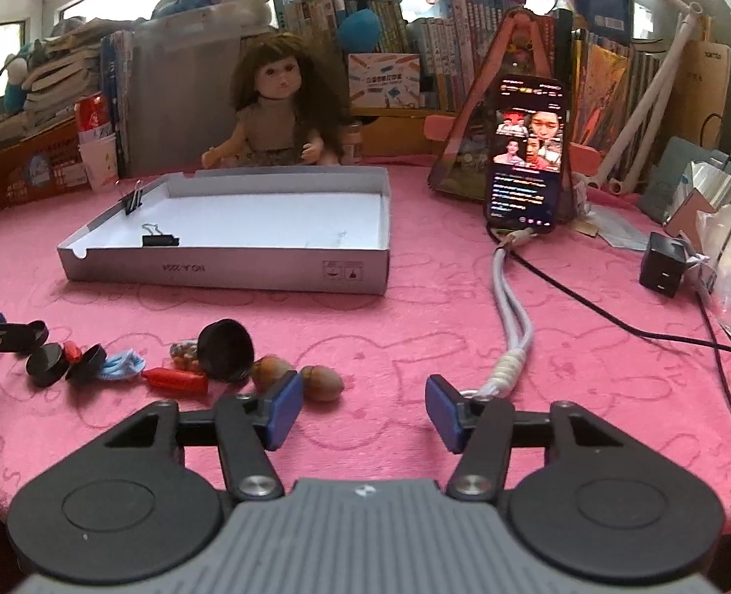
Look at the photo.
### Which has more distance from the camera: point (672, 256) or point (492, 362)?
point (672, 256)

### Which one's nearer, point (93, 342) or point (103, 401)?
point (103, 401)

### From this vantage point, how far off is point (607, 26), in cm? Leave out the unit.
42.6

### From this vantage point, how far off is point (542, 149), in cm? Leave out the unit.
32.7

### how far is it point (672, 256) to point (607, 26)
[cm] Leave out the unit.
51.6

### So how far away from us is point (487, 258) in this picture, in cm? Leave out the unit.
31.3

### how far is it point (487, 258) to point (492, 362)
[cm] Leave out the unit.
13.4

